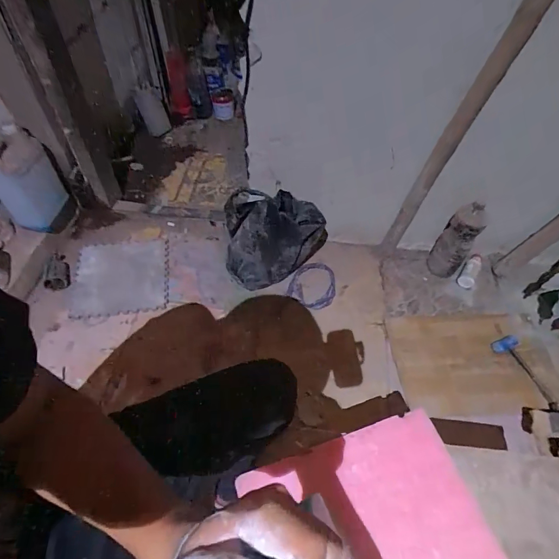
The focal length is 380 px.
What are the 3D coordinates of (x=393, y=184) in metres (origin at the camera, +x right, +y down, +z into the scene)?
(0.349, -0.292, 1.174)

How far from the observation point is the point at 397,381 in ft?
3.59

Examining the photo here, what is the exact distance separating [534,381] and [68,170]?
1.57 m

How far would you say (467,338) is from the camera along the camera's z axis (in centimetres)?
121.1

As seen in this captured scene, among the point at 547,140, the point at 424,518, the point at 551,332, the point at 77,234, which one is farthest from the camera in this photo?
the point at 77,234

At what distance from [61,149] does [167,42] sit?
0.89 m

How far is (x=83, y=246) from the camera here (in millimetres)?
1295

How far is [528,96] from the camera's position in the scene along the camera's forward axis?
3.004ft

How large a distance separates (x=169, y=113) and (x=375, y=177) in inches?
51.91

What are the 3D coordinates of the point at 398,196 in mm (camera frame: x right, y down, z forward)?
(374, -261, 1200)

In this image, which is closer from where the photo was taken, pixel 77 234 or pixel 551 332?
pixel 551 332

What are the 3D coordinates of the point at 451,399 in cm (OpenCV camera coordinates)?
(49.3, 34.4, 109.3)

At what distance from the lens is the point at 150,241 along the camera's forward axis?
1.36m

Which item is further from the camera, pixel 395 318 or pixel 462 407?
pixel 395 318

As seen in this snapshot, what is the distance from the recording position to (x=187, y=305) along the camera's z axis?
1.24 m

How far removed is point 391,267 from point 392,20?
0.79 metres

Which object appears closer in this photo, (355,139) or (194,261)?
(355,139)

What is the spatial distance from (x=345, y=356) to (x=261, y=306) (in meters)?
0.31

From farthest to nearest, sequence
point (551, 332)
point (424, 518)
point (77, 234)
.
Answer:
1. point (77, 234)
2. point (551, 332)
3. point (424, 518)

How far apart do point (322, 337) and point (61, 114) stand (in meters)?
1.02

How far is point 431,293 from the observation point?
4.216 ft

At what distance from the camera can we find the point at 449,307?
1264 millimetres

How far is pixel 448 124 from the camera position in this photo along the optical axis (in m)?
0.97
